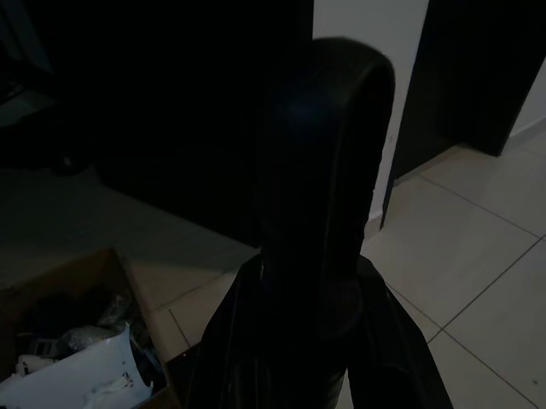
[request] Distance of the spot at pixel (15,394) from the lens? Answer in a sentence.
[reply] Measured from the camera, the spot at pixel (15,394) is 0.634 meters away.
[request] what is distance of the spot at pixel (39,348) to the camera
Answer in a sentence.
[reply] From the viewpoint of this photo, the spot at pixel (39,348) is 0.782 meters away.
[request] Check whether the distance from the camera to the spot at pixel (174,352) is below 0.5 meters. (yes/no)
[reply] No
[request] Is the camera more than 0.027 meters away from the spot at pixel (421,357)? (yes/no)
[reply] Yes
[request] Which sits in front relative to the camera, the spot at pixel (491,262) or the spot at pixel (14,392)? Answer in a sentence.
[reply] In the comparison between the spot at pixel (491,262) and the spot at pixel (14,392), the closer to the camera is the spot at pixel (14,392).
